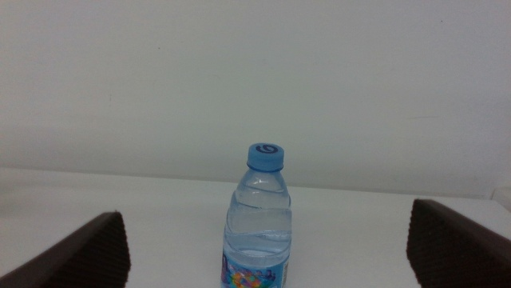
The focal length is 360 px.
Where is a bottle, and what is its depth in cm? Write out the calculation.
Pixel: (258, 222)
Edge pixels: (227, 214), (291, 218)
Size in the image = √((291 − 227)² + (218 − 214)²) = 64 px
True size ≈ 6.4 cm
Depth = focal length × true size / size in the image = 360 × 6.4 / 64 = 36.0 cm
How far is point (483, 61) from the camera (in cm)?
59.9
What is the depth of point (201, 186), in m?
0.609
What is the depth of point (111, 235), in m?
0.111
